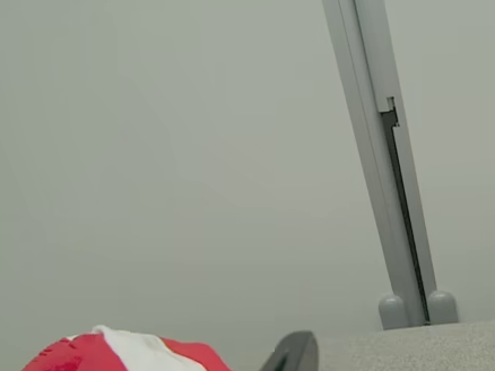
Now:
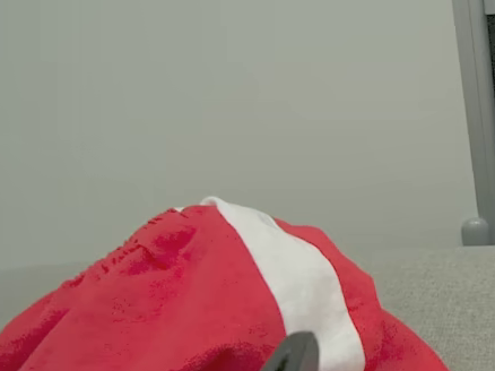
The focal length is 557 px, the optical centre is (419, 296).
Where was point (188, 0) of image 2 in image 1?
[92, 110]
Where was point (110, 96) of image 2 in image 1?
[15, 204]
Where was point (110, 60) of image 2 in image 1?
[14, 169]
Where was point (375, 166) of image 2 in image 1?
[289, 254]
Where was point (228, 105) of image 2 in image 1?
[138, 206]
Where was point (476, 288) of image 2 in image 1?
out of view
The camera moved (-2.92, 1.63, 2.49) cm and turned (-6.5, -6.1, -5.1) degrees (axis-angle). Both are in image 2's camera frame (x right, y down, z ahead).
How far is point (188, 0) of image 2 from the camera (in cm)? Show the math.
Same point in image 1: (92, 110)
Lens distortion: small
With the camera's turn undone = (92, 110) rotated by (6.5, 6.1, 5.1) degrees = (174, 23)
Disparity in y = 23 - 0 = 23 px
Pixels from centre = 23 - 296 = -273 px
Depth = (focal length · move down - pixels from centre · move ahead) / disparity = (557 · 1.63 - (-273) · 2.49) / 23 = (907.91 - (-679.77)) / 23 = 1587.68 / 23 = 69.0 cm
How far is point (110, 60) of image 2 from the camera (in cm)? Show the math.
Same point in image 1: (14, 169)
Lens distortion: too large to triangulate
Estimated depth ≈ 75.1 cm
